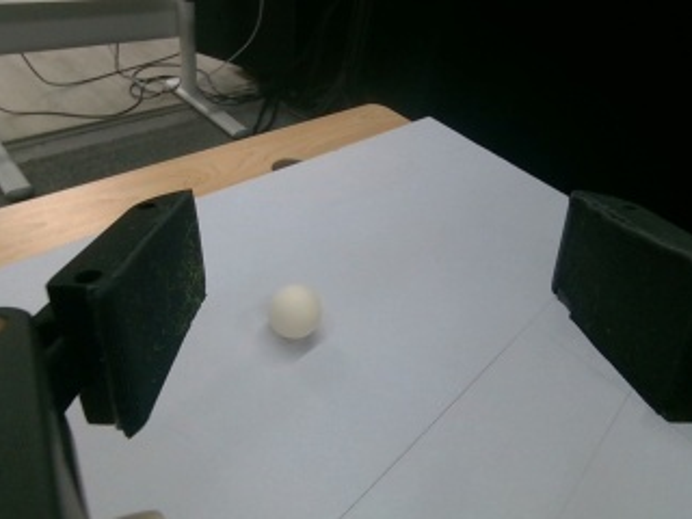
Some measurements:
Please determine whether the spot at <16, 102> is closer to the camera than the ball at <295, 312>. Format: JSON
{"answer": false}
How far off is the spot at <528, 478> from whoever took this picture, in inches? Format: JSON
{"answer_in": 12.0}
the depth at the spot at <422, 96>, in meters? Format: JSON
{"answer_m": 1.510}
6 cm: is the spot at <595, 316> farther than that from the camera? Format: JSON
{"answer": true}
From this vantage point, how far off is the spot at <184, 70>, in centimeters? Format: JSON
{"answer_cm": 194.7}
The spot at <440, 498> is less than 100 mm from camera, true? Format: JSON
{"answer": false}
